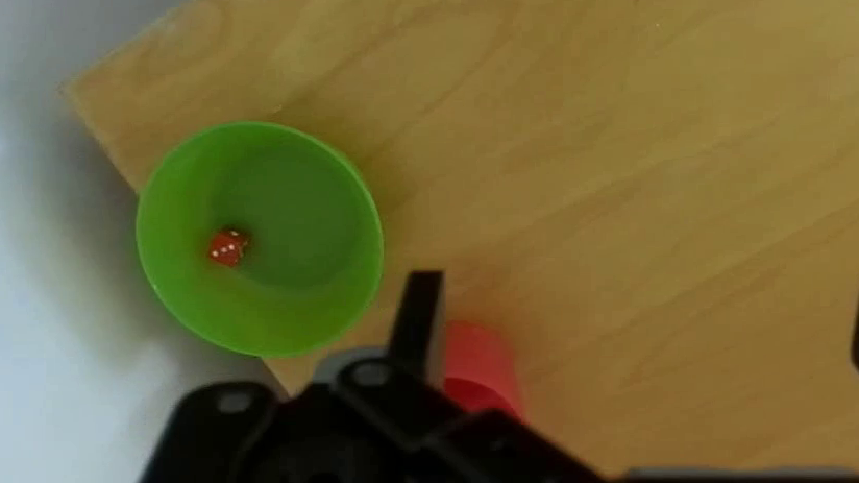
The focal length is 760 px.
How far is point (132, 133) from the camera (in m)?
0.40
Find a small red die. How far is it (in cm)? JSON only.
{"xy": [226, 247], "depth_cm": 40.6}
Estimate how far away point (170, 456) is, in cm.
9.6
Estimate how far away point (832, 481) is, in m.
0.10
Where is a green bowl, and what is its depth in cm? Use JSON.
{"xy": [297, 216], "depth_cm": 41.1}
